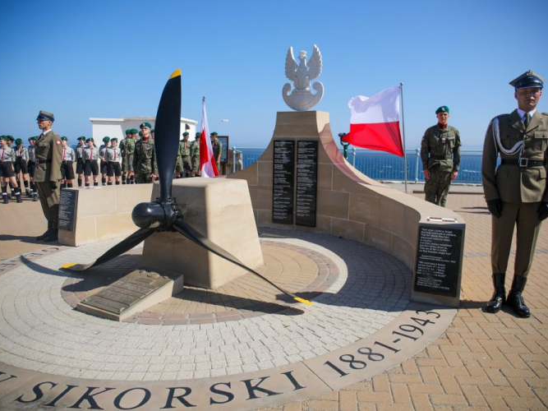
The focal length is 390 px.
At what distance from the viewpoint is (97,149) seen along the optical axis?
14910mm

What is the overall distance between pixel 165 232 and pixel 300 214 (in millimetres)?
3610

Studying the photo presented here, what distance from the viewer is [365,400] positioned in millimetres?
2698

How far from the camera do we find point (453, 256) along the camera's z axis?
4099 mm

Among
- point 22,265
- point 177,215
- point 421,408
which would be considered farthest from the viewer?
point 22,265

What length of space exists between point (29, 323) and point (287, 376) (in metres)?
2.65

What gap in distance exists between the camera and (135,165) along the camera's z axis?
9.77m

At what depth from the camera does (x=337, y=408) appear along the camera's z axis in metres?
2.62

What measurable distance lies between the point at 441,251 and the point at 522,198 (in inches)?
37.8

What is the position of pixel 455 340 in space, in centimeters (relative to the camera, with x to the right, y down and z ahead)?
(164, 122, 350)

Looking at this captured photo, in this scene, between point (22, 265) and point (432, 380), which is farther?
point (22, 265)

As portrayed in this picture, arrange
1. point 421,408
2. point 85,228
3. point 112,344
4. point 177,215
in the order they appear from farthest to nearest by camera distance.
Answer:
point 85,228 → point 177,215 → point 112,344 → point 421,408

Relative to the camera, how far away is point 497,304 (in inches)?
162

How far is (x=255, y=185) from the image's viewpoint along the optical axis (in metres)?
8.41

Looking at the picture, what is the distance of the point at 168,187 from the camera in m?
4.65

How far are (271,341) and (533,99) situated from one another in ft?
11.7

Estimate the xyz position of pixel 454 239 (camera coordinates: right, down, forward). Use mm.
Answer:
(1910, 360, 4091)

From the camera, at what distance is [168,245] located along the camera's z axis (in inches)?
197

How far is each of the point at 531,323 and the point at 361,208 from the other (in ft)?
11.8

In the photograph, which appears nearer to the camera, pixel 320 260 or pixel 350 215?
pixel 320 260

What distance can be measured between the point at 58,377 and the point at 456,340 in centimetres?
331

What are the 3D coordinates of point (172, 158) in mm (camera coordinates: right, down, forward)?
(-1244, -578, 4814)
